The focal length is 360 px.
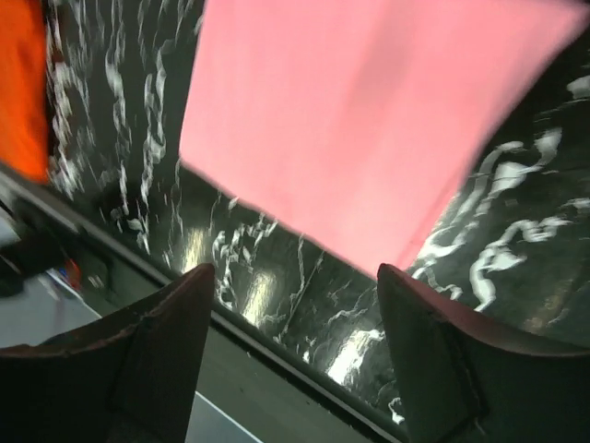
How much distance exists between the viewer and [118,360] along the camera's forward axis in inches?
2.85

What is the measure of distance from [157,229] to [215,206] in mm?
95

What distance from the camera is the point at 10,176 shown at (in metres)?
0.493

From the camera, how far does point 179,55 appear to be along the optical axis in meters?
0.319

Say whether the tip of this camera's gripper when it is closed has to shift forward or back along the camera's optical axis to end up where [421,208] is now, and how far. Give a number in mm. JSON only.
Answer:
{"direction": "forward", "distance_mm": 100}

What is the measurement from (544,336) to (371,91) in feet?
0.712

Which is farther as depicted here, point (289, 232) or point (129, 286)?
point (129, 286)

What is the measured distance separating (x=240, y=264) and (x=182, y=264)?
0.082m

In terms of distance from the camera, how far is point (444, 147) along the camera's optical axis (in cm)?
22.8

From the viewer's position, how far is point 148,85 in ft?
1.135

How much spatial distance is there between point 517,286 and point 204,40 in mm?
300

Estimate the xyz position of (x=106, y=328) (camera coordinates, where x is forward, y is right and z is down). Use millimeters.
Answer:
(84, -45, 24)

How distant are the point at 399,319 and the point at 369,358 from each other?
0.789 feet

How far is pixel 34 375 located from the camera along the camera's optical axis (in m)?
0.050

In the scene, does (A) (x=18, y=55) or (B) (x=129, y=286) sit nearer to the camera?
(A) (x=18, y=55)

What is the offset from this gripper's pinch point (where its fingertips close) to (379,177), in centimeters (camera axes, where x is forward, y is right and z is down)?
(10.5, 5.8, -5.3)

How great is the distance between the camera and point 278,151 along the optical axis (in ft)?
0.924

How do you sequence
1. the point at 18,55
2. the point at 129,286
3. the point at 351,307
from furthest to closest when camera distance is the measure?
the point at 129,286, the point at 18,55, the point at 351,307

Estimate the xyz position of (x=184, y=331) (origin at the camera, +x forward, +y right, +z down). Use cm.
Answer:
(11.3, -3.6, 3.3)

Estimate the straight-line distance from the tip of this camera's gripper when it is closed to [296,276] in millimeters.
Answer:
199

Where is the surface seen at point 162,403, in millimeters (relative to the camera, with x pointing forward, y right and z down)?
(95, -36, 47)

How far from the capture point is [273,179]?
0.960 ft

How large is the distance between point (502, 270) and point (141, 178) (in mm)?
357

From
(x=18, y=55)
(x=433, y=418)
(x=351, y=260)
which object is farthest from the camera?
(x=18, y=55)

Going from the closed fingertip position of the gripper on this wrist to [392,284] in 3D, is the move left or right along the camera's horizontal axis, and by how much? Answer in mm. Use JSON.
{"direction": "right", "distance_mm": 36}

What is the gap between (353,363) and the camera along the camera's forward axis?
350 mm

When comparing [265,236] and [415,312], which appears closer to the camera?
[415,312]
